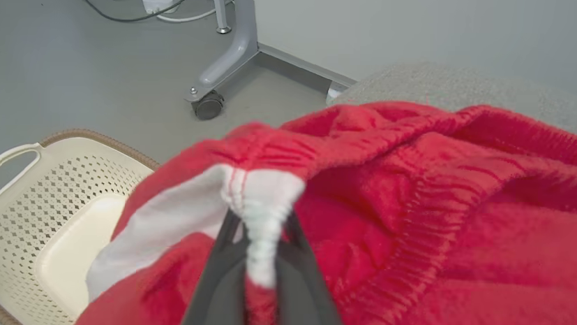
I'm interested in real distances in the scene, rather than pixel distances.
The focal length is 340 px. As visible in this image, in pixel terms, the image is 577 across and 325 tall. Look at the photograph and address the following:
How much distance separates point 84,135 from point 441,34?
53.5 centimetres

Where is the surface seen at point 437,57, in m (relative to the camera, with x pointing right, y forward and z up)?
(0.231, 0.549, 0.163)

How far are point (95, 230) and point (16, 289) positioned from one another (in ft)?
0.45

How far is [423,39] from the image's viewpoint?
54.5 cm

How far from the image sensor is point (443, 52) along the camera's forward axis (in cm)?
53.6

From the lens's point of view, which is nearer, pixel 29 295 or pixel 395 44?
pixel 29 295

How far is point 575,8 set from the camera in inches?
15.87

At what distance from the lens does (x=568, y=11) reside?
0.41m

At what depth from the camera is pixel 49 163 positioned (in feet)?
1.47

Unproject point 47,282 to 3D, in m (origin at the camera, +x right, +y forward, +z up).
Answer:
(-0.327, 0.435, -0.162)

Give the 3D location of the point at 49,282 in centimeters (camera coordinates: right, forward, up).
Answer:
(-32.4, 43.6, -16.3)

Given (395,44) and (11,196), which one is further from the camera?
(395,44)

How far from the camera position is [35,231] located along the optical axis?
452 millimetres

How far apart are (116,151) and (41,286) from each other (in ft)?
0.67

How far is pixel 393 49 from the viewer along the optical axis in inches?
23.20

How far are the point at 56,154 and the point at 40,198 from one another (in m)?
0.07

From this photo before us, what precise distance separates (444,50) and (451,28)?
36 millimetres

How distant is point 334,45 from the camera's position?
66.3cm

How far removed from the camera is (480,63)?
0.51 m

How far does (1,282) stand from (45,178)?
0.15m
